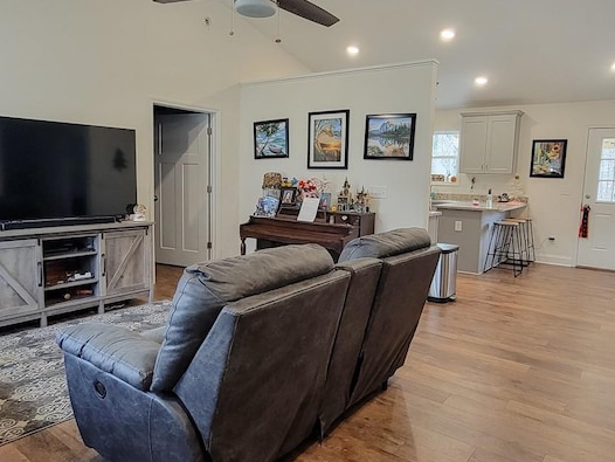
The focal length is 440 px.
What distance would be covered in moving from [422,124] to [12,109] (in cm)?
369

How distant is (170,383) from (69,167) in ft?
9.75

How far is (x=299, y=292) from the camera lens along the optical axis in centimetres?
154

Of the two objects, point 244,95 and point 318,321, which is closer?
point 318,321

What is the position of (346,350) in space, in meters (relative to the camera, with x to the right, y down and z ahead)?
(0.18, 0.56, 2.11)

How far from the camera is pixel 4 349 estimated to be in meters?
3.11

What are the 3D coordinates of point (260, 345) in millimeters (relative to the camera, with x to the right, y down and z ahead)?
(-153, 369, 1442)

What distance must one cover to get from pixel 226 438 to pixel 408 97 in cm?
383

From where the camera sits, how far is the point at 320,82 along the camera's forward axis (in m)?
5.08

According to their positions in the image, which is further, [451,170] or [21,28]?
[451,170]

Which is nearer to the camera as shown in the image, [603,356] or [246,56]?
[603,356]

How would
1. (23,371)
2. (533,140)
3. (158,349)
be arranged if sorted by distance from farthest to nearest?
(533,140) > (23,371) > (158,349)

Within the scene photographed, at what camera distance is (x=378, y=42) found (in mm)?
5417

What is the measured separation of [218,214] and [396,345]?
361cm

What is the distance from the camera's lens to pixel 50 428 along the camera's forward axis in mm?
2199

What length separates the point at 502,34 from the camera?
485 centimetres

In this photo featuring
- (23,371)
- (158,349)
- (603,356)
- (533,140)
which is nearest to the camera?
(158,349)

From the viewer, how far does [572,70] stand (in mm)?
5491

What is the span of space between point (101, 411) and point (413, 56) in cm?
531

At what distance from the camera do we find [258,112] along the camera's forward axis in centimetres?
562

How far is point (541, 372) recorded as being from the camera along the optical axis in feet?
9.84

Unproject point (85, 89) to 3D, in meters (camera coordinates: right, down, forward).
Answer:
(-2.09, -1.34, 4.17)

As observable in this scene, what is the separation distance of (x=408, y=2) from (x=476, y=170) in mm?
3319
